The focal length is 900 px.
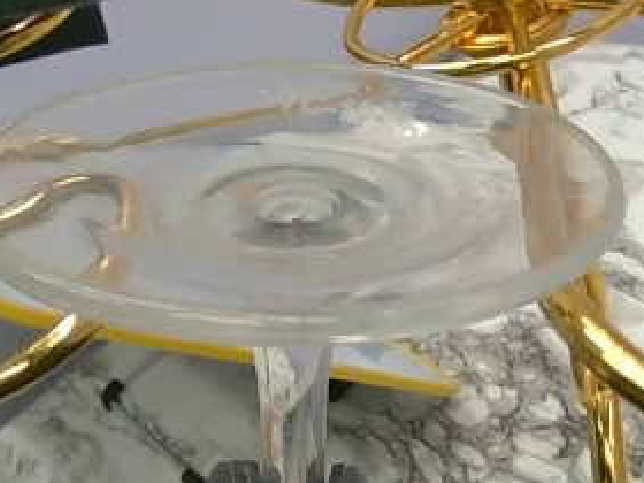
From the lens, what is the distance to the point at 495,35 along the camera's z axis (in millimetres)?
164

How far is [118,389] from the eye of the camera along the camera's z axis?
2.106 feet

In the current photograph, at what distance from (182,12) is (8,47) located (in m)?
0.47

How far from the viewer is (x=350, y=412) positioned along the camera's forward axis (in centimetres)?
54.2

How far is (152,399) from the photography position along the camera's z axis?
622 millimetres

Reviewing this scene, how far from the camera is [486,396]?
51.3 centimetres

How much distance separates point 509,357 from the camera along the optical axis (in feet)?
1.74

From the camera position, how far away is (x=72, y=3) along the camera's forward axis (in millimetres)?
172

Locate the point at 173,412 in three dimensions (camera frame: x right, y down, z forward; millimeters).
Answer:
(-101, 116, 603)

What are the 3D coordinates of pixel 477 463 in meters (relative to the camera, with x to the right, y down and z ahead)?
(0.085, 0.121, 0.479)

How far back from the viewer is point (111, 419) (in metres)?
0.62

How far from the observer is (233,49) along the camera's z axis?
29.55 inches

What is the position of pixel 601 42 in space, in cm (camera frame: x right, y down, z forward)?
(22.9, -16.1, 76.3)
